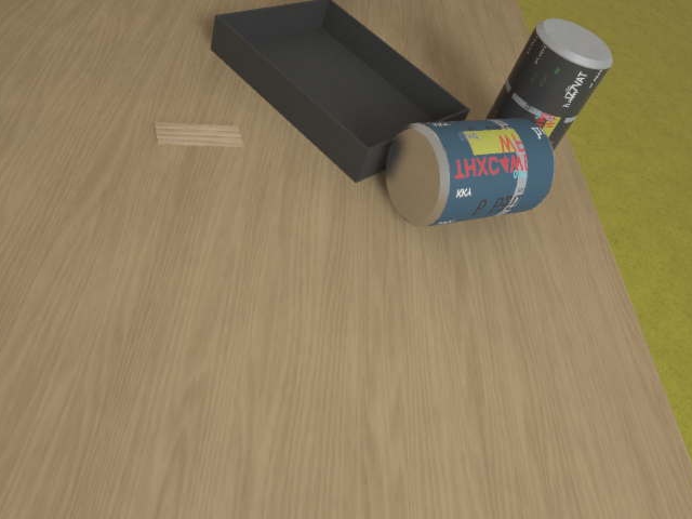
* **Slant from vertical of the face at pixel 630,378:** 90 deg
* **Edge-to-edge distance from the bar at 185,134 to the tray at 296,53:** 0.05 meters
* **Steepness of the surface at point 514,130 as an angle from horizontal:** 1 deg
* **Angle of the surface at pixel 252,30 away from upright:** 0 deg
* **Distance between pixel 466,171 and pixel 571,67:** 0.13 meters
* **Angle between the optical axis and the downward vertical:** 45 deg
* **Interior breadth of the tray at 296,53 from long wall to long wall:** 0.13 meters
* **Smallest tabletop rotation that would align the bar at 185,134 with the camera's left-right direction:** 17 deg
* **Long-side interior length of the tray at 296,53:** 0.18 meters
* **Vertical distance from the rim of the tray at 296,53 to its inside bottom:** 0.03 meters
